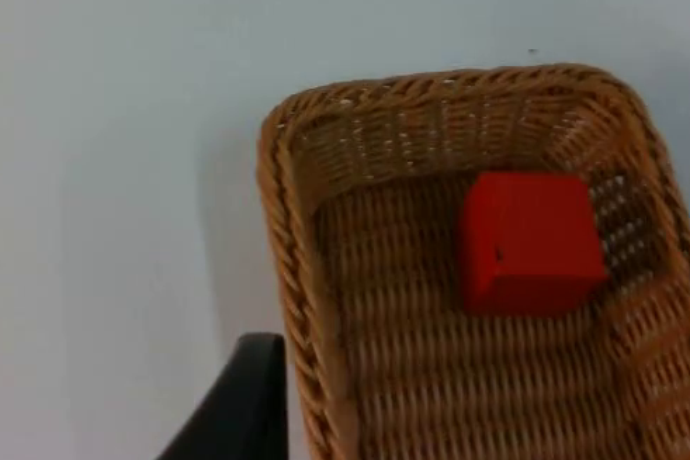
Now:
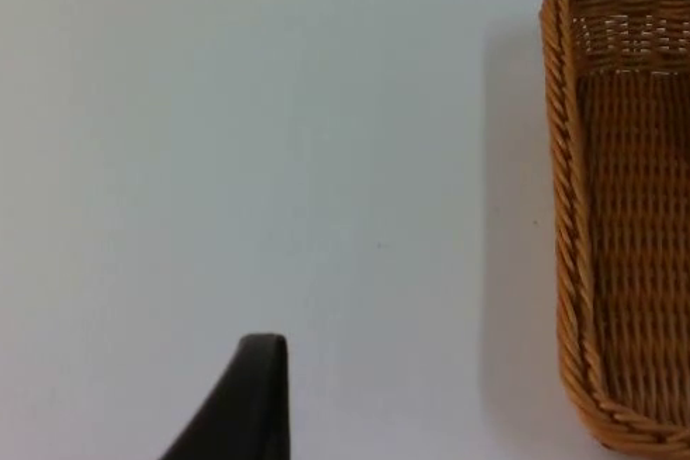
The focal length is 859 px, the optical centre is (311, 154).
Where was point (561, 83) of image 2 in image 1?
[299, 297]
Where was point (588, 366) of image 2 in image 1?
out of view
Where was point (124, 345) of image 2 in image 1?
out of view
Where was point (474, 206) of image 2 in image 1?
hidden
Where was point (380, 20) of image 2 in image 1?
[49, 152]
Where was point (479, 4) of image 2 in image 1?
[179, 97]
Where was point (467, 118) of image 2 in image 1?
[189, 295]
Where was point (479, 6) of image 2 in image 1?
[179, 100]
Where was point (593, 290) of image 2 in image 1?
out of view
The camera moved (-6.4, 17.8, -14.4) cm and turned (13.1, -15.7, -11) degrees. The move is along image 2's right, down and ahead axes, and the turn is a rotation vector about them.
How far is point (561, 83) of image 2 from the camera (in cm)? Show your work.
Match in image 1: (299, 297)
Lens distortion: small
Corrected for the turn = (299, 297) rotated by (-13.1, 15.7, 11) degrees = (496, 537)
Parallax in y = 537 - 83 = 454 px
Pixels from centre = 537 - 154 = 383 px
Depth = (focal length * move down - pixels from centre * move ahead) / parallax = (859 * 17.8 - 383 * (-14.4)) / 454 = (15290.2 - (-5515.2)) / 454 = 20805.4 / 454 = 45.8 cm
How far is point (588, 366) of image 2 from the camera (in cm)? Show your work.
Match in image 1: out of view, so can't triangulate
Estimated depth ≈ 35.5 cm
